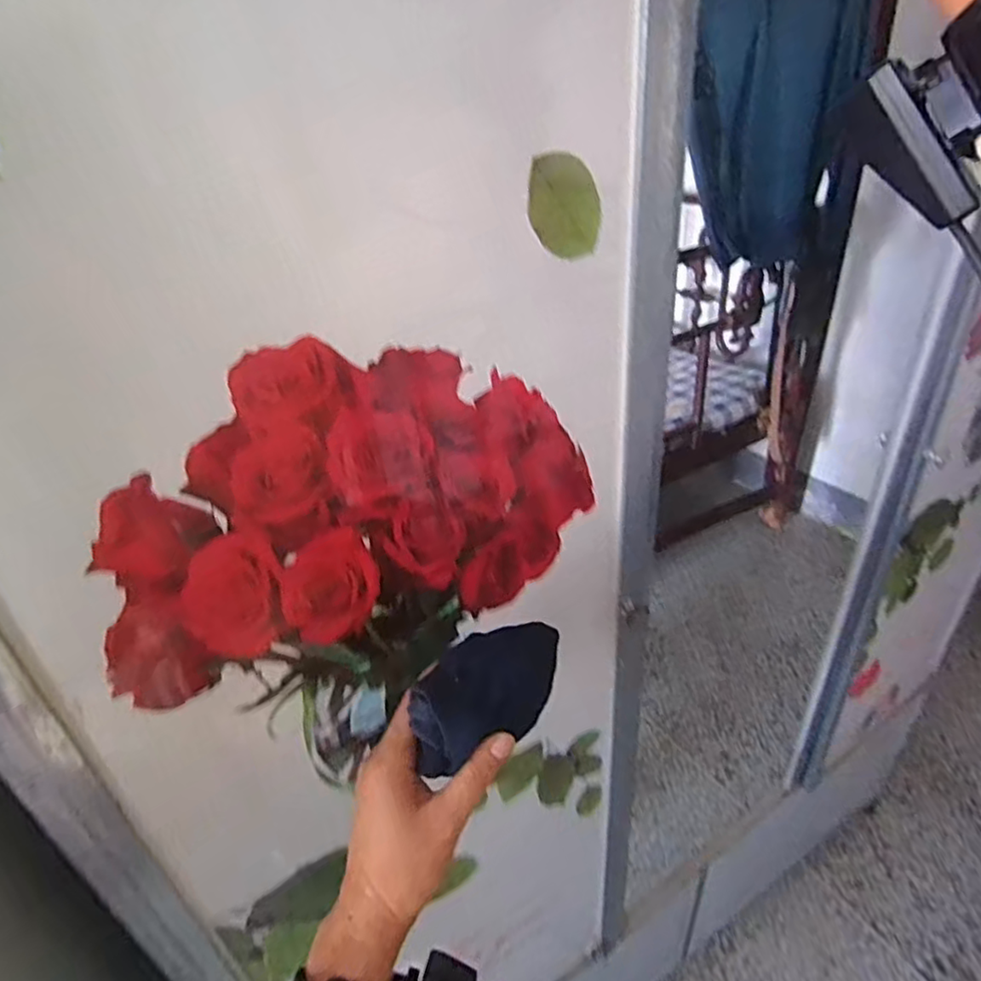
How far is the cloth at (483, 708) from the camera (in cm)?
36.7
